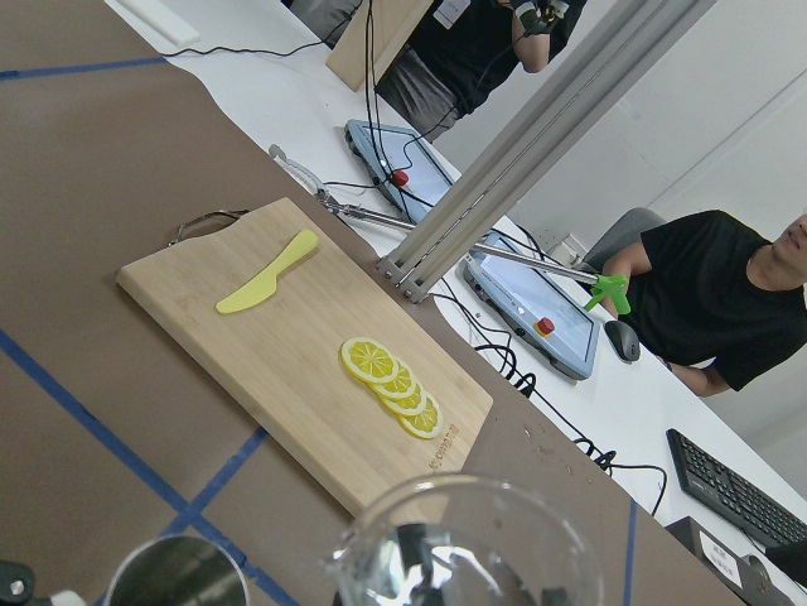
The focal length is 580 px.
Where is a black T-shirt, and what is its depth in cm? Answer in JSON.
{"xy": [699, 308], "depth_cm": 159.6}
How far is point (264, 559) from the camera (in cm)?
40.3
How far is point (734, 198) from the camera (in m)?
2.271
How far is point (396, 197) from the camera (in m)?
1.024
